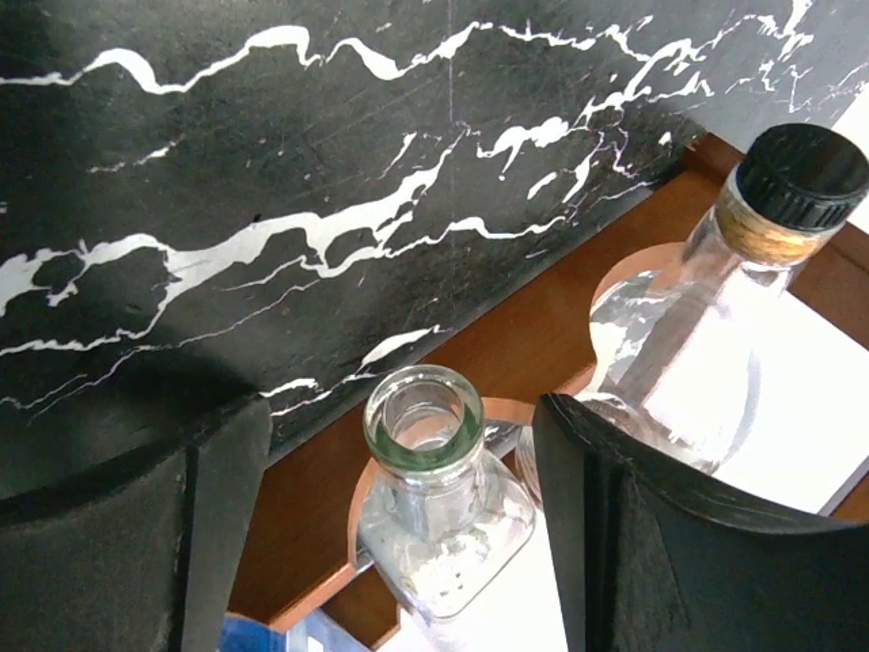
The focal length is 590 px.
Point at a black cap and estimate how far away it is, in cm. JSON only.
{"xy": [804, 179], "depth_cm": 14.0}
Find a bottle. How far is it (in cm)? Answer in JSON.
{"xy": [452, 529], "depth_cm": 18.1}
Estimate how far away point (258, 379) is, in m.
0.14
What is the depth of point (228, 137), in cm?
9.2
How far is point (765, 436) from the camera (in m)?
0.51
